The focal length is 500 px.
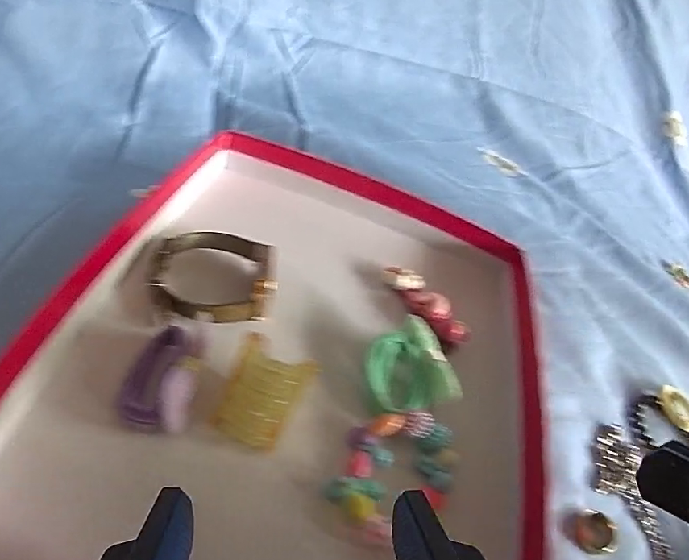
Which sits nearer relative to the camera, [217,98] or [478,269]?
[478,269]

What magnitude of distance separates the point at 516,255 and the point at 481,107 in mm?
237

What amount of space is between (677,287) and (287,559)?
0.424 meters

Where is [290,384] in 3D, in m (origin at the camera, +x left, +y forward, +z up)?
(0.019, 0.175, -0.037)

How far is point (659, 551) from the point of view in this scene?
0.635 ft

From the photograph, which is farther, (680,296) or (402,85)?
(402,85)

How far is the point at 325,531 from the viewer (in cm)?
16.3

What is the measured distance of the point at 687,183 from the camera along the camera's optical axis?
55.0 centimetres

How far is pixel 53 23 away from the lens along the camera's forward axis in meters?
0.352

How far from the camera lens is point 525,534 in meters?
0.173

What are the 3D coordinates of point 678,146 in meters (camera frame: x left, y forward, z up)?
(-0.449, 0.545, 0.202)

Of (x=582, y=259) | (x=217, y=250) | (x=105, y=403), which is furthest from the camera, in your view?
(x=582, y=259)

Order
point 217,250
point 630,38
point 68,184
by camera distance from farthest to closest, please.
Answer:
point 630,38, point 68,184, point 217,250

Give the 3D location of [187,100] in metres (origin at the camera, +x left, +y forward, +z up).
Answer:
(0.126, 0.388, 0.156)

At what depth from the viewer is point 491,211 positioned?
353 millimetres

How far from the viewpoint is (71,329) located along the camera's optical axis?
0.183 metres

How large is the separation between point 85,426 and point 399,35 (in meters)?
0.462

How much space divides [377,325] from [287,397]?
0.299 ft

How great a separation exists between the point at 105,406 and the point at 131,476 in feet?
0.104

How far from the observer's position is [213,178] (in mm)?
306

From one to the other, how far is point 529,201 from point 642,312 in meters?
0.133

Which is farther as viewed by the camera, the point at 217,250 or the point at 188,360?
the point at 217,250

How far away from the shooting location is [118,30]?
14.70 inches
